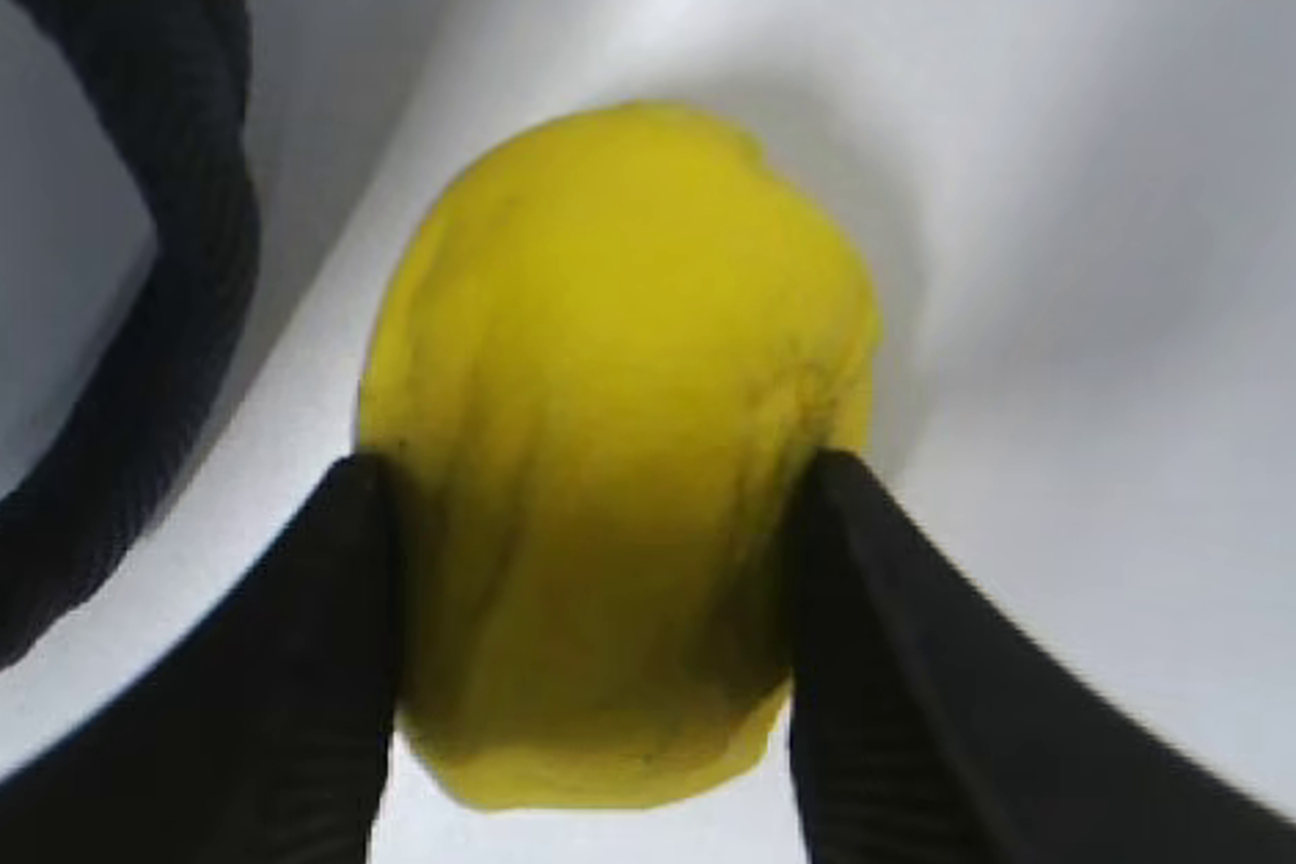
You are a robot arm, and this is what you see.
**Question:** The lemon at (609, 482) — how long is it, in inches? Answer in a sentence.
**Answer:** It measures roughly 2.5 inches.

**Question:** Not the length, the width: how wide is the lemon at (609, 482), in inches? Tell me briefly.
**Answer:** 1.5 inches, roughly.

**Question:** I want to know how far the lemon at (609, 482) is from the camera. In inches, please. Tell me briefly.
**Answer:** Estimated at 4.2 inches.

